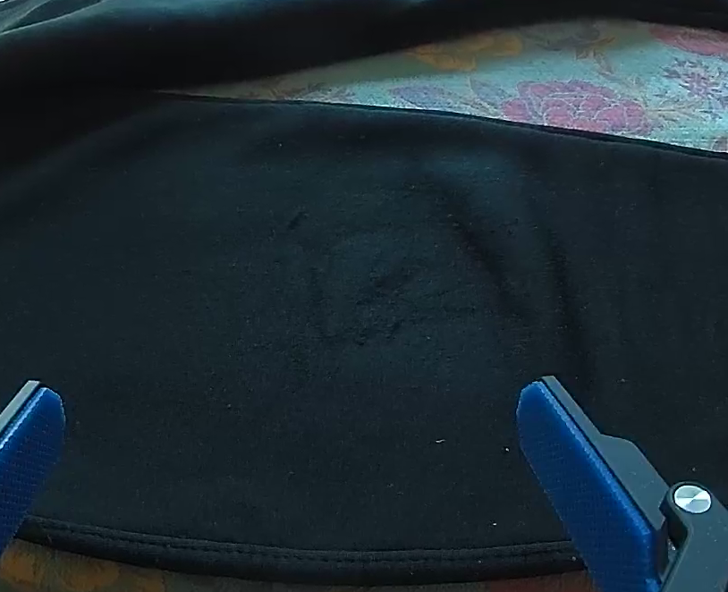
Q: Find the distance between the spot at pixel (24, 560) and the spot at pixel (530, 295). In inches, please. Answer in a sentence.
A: The direct distance between the spot at pixel (24, 560) and the spot at pixel (530, 295) works out to 7.1in.
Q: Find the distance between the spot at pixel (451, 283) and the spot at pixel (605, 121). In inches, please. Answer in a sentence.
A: The direct distance between the spot at pixel (451, 283) and the spot at pixel (605, 121) works out to 4.3in.
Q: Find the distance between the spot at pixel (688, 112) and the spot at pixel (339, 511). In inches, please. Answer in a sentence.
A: The direct distance between the spot at pixel (688, 112) and the spot at pixel (339, 511) works out to 8.8in.
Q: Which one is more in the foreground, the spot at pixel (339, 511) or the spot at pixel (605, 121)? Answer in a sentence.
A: Of the spot at pixel (339, 511) and the spot at pixel (605, 121), the camera is closer to the spot at pixel (339, 511).
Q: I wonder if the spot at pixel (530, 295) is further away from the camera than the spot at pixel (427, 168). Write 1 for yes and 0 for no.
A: 0
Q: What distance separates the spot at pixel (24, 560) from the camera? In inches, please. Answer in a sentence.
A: The spot at pixel (24, 560) lies at roughly 5.2in from the camera.
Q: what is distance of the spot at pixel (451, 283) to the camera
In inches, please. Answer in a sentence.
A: Relative to the camera, the spot at pixel (451, 283) sits at a depth of 7.0in.
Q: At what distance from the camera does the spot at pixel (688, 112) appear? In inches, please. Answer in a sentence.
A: Measured from the camera, the spot at pixel (688, 112) is 8.5in away.
